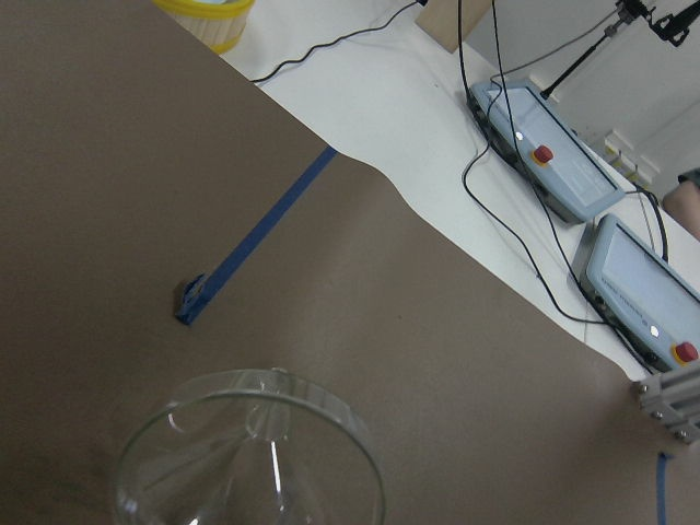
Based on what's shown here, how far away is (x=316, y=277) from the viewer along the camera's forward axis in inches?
13.95

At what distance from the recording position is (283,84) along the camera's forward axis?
0.65 meters

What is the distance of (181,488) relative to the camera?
24.2 centimetres

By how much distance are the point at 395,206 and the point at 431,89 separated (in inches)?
18.48

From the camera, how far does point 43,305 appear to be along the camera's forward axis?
0.25 metres

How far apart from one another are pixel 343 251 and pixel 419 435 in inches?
5.57

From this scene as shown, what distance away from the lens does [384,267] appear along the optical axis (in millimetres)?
396

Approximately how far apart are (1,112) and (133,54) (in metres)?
0.12

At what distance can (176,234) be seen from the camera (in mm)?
313

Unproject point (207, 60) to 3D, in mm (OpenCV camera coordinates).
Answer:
(-118, -169, 420)

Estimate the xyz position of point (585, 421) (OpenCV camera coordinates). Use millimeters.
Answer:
(198, 132, 427)

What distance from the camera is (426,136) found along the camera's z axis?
76.4 cm

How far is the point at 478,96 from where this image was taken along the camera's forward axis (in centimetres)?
84.0

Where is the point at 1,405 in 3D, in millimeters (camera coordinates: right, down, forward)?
(-152, 61, 220)

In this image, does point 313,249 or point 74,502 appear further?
point 313,249

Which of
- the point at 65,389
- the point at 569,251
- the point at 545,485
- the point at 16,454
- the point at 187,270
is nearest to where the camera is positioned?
the point at 16,454

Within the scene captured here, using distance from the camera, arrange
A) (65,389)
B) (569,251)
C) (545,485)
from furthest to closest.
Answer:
(569,251)
(545,485)
(65,389)

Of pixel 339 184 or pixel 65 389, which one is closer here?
pixel 65 389

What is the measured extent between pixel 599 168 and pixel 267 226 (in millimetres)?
763

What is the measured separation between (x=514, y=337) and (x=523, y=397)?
0.183ft

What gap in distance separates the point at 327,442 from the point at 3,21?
1.119 ft

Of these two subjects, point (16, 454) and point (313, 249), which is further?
point (313, 249)

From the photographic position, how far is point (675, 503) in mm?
430
